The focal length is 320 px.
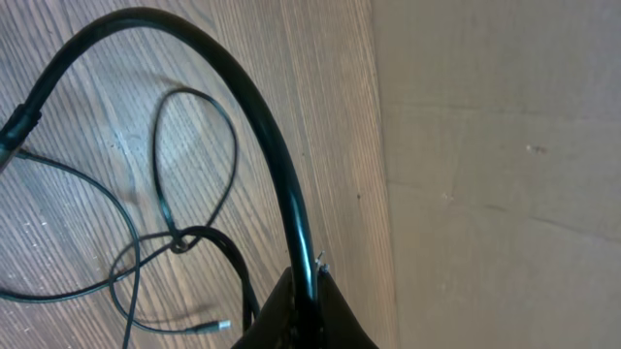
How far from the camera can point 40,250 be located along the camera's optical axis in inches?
10.73

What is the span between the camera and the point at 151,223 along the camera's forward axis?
1.077 feet

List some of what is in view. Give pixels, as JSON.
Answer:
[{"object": "cables", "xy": [179, 245]}]

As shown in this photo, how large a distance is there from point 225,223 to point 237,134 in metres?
0.110

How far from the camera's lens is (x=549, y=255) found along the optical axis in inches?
16.51

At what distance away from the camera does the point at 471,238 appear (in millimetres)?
501

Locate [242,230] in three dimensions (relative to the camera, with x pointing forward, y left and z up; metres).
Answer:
(0.403, 0.089, -0.071)

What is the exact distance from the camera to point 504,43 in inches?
14.41

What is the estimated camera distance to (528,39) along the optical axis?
0.347 metres

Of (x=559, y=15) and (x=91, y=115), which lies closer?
(x=91, y=115)

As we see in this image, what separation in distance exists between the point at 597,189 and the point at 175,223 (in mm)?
475

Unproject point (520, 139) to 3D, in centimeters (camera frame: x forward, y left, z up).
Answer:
(39.2, -26.2, 4.5)

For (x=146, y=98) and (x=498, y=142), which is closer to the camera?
(x=146, y=98)

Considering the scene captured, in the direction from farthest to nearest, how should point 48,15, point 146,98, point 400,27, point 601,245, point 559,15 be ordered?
point 400,27, point 601,245, point 559,15, point 146,98, point 48,15

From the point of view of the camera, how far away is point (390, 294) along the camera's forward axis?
681 millimetres

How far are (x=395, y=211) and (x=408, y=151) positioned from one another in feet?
0.437

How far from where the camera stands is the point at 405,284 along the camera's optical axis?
66.2 cm

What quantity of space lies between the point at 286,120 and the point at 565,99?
0.320 meters
